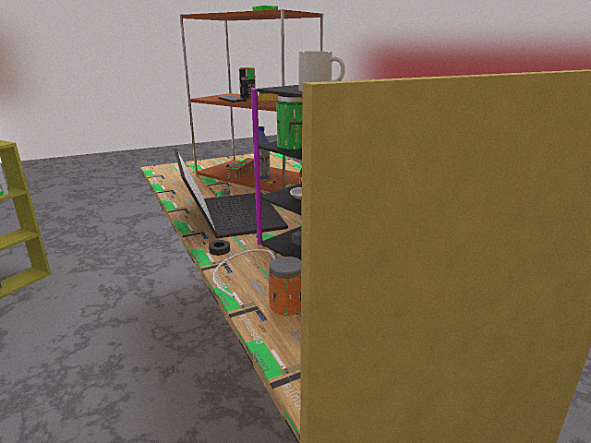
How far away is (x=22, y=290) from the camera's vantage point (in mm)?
2268

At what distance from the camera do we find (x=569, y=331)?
850 millimetres

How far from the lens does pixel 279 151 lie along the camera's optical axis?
3.432ft

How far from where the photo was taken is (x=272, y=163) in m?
2.036

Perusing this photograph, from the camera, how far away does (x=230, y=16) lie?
148.3 centimetres

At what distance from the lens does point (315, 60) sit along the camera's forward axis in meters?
0.955

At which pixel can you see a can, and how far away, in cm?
(247, 81), 170.2 cm

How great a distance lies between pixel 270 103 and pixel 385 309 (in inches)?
47.60

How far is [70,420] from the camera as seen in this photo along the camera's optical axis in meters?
1.488

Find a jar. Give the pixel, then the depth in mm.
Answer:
[284, 285], 869 mm

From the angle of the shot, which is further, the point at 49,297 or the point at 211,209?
the point at 49,297

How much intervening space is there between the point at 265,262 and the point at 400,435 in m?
0.560

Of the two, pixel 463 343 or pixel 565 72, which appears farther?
pixel 463 343

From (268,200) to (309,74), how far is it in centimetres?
35.1

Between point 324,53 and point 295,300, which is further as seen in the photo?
point 324,53

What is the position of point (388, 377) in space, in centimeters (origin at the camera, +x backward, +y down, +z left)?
(-61.7, 23.4, -13.9)

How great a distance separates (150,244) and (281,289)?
6.997 ft

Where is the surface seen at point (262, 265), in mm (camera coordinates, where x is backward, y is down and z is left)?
(-1110, 118, 88)

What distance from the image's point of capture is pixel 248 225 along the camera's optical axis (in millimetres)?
1319
